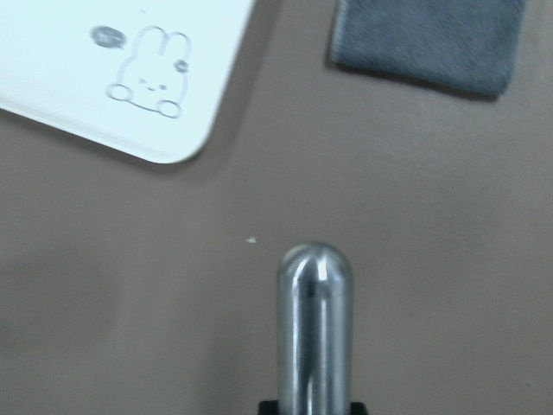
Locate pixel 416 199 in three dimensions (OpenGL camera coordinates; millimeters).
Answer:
(96, 5, -276)

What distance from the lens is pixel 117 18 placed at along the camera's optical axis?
0.31 metres

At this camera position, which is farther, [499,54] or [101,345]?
[101,345]

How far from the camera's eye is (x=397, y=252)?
27.5 cm

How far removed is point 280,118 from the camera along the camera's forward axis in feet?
0.95

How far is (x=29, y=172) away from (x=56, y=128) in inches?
1.58

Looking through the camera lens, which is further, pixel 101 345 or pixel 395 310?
pixel 101 345

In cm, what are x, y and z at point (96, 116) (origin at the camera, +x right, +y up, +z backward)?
(-13.8, 6.9, -30.4)

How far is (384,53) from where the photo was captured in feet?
0.90

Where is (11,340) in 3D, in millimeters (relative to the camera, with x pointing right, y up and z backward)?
(-201, -101, -301)

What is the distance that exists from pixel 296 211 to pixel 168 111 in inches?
4.78

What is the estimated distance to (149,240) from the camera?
0.29 meters

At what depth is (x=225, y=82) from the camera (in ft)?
0.97

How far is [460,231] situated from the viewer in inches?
10.68

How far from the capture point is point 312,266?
0.15 meters

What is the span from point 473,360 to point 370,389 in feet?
0.23

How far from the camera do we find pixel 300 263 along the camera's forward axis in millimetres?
156

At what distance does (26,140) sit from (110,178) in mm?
77

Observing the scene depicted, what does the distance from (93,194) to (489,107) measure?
29.2cm

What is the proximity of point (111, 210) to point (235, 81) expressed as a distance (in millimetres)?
134
